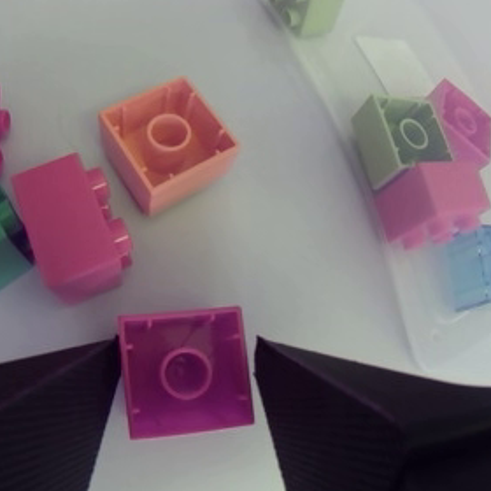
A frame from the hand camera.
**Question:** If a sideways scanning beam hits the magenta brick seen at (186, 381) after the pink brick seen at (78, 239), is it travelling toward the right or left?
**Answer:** right

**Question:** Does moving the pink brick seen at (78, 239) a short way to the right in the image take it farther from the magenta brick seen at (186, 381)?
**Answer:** no

